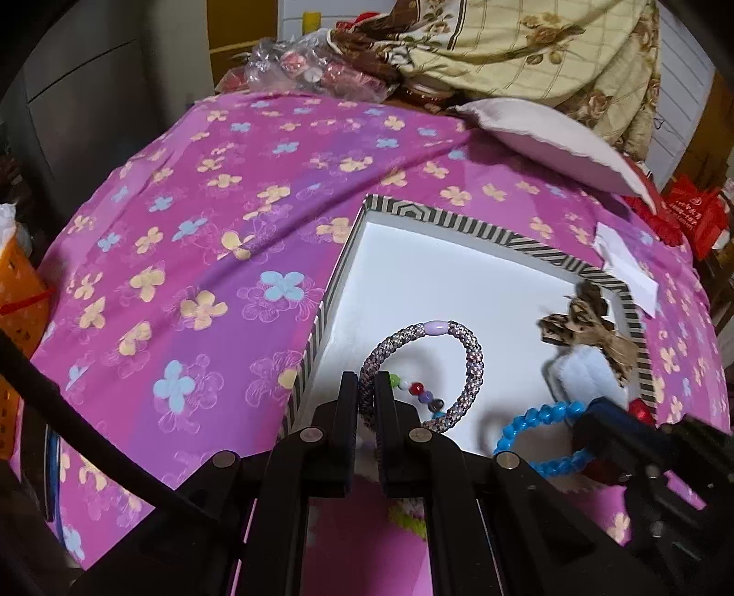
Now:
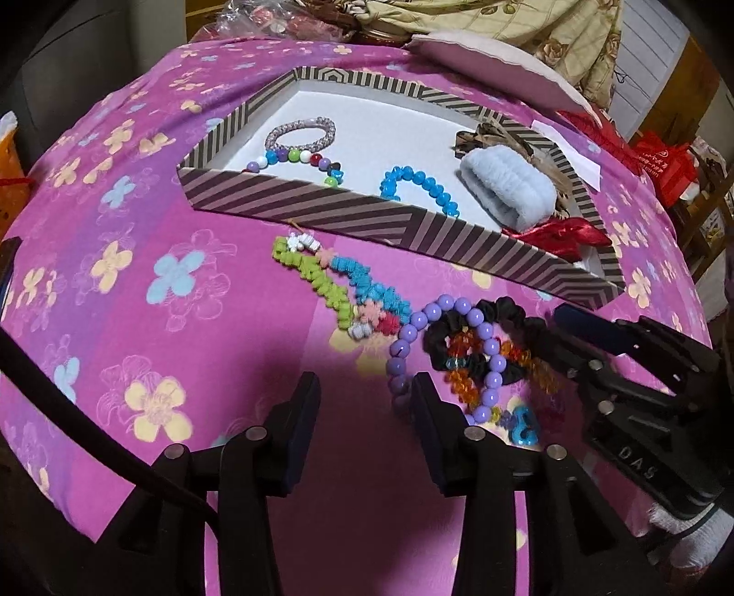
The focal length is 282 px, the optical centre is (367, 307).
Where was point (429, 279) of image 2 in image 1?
hidden
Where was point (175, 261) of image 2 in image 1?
hidden
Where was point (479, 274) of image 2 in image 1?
hidden
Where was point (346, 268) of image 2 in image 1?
hidden
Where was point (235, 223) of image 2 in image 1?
hidden
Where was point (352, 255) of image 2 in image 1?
hidden
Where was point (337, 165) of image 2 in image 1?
[441, 404]
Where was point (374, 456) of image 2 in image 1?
out of view
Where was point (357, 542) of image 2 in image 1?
out of view
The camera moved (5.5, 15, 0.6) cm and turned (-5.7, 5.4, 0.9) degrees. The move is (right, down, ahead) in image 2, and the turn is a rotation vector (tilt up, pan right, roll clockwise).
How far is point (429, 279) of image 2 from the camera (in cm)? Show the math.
Same point in image 1: hidden, so can't triangulate
Depth by eye ≈ 16.6 cm
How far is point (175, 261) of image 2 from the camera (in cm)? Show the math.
Same point in image 1: hidden, so can't triangulate
Depth by eye ≈ 14.3 cm
